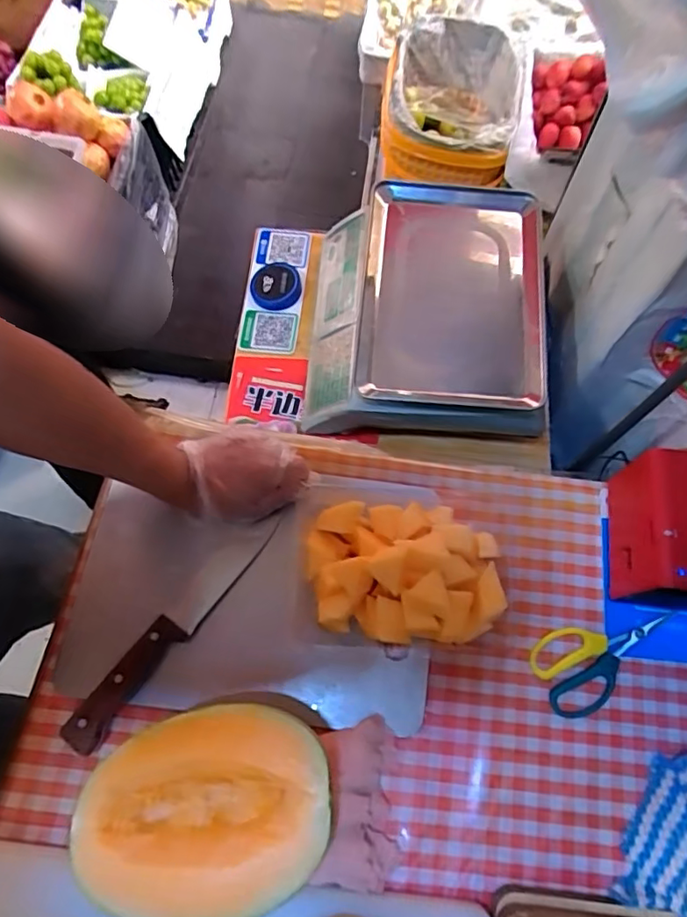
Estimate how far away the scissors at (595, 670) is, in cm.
52.7
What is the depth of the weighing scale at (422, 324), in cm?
74.1
